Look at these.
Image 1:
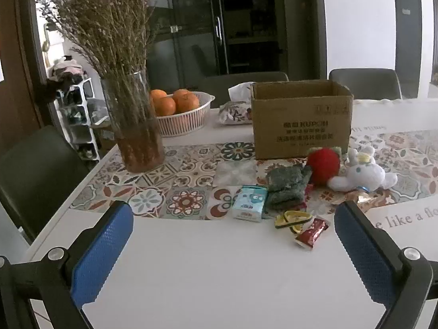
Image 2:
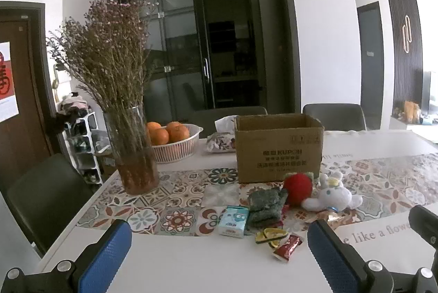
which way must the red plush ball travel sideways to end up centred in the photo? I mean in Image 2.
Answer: left
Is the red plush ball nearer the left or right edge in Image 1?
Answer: right
